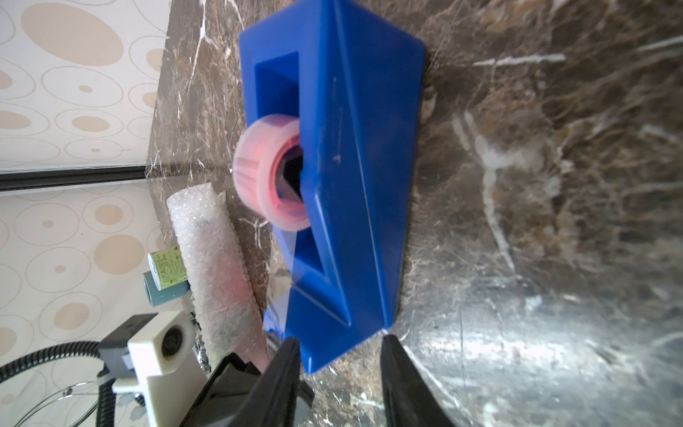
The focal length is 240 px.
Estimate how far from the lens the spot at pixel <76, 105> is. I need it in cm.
around 47.3 centimetres

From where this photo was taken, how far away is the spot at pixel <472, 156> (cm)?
around 11.0 centimetres

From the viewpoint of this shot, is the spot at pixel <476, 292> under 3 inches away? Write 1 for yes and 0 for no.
0

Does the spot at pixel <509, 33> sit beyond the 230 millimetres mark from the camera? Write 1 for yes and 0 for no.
0

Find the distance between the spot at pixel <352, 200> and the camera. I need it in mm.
around 100 millimetres

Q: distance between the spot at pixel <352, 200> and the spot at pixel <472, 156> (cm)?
around 6.0 centimetres

